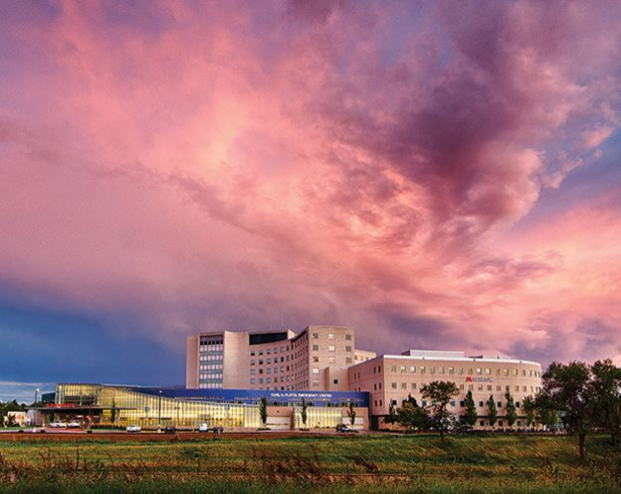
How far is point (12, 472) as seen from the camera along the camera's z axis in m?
26.9

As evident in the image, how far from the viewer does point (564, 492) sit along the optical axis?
68.1 ft

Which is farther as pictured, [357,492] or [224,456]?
[224,456]

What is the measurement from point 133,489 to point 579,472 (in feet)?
74.3

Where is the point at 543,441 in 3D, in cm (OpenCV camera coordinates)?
(2866, 2386, 7706)

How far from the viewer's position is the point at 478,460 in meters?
60.4

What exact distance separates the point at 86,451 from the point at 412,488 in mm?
42825

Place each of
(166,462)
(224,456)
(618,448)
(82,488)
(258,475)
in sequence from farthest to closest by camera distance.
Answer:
1. (618,448)
2. (224,456)
3. (166,462)
4. (258,475)
5. (82,488)

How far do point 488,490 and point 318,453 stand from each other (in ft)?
130

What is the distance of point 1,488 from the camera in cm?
1978

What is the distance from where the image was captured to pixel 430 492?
68.5ft

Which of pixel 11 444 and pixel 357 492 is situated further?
pixel 11 444

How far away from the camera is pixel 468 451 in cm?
6612

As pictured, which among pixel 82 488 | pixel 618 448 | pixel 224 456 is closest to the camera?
pixel 82 488

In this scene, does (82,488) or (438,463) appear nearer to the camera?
(82,488)

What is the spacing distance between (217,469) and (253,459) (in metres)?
9.36

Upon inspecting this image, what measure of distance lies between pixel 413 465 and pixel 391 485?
107 ft

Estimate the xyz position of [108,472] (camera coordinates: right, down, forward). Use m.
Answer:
(-7.87, 8.77, 24.36)

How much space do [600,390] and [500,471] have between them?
32860mm

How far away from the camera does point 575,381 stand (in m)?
73.4

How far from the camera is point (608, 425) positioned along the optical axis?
75.3m

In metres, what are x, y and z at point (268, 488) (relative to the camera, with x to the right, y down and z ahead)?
(-1.38, 7.84, 20.34)

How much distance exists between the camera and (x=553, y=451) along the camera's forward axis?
70188mm
